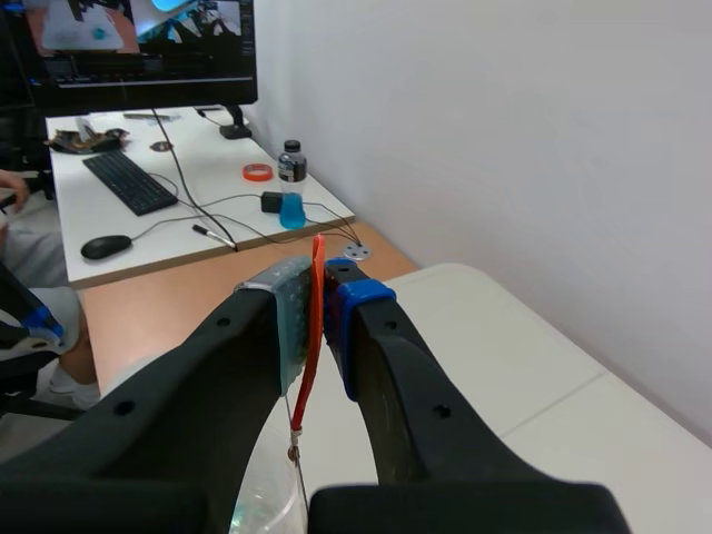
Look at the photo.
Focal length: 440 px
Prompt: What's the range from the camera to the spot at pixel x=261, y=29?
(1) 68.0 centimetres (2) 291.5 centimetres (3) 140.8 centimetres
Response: 3

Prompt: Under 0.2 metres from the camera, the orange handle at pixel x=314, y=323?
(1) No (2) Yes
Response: 2

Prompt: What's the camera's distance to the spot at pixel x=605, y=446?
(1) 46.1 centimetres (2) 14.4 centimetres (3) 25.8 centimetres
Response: 1

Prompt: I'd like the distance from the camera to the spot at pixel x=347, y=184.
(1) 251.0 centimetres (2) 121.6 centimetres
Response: 2

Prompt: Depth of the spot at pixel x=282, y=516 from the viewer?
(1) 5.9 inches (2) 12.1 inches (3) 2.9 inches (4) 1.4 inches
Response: 2

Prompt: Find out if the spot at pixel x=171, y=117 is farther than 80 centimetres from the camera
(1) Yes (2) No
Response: 1

